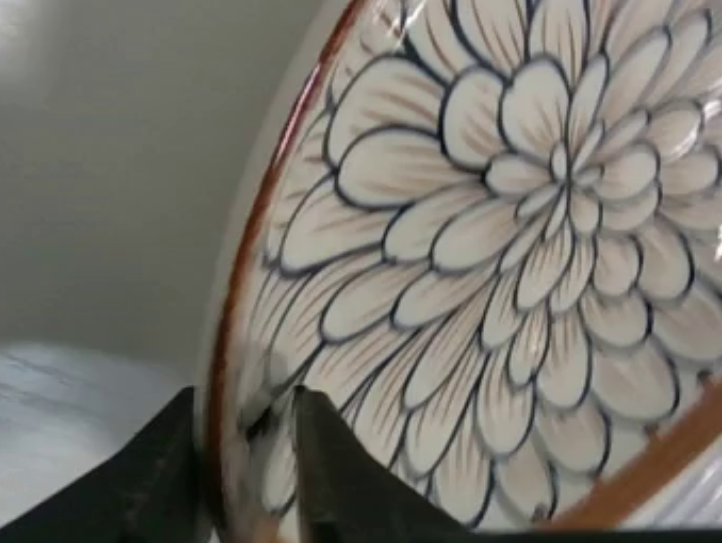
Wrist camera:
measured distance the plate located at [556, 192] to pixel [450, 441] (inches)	2.5
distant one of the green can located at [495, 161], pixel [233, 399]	Not found.
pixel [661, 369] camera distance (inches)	8.8
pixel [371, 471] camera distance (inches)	3.9
